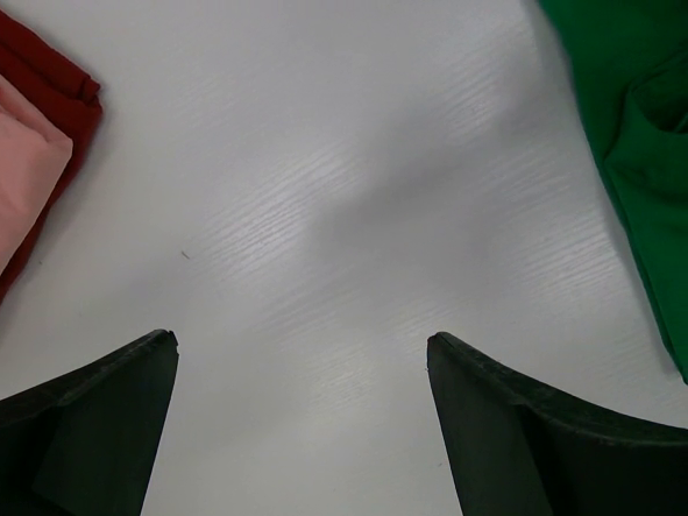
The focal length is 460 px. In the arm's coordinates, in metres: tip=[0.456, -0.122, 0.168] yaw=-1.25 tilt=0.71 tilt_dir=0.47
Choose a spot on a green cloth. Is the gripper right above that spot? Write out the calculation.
Green cloth: pixel (626, 46)
Going straight down, the gripper lands at: (339, 268)
Offset right in the image ≈ 0.152 m
Offset up in the image ≈ 0.122 m
Image right, in the arm's axes = (cos(yaw), sin(yaw)) = (cos(-1.25), sin(-1.25)) = (0.315, -0.949)
Image up, in the arm's axes = (-sin(yaw), cos(yaw)) = (0.949, 0.315)
Move = offset right * image right + offset up * image up = 0.152 * (0.315, -0.949) + 0.122 * (0.949, 0.315) = (0.164, -0.106) m
New position = tip + move = (0.456, -0.122) + (0.164, -0.106) = (0.620, -0.228) m
Distance to move = sqrt(0.164^2 + (-0.106)^2) = 0.195 m
Lined up (within 0.02 m)? 0.195 >= 0.02, so no
